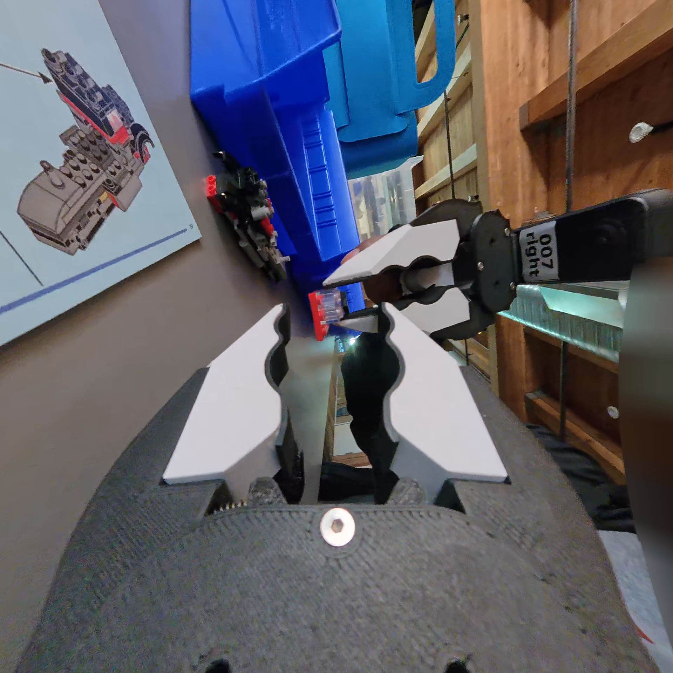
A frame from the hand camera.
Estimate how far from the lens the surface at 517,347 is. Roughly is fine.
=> Approximately 395cm
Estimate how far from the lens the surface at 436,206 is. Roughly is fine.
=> Approximately 18cm
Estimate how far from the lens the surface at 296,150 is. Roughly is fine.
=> Approximately 41cm
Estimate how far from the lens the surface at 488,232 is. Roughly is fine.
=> Approximately 20cm
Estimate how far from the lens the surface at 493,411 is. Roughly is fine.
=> Approximately 8cm
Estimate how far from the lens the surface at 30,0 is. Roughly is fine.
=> Approximately 8cm
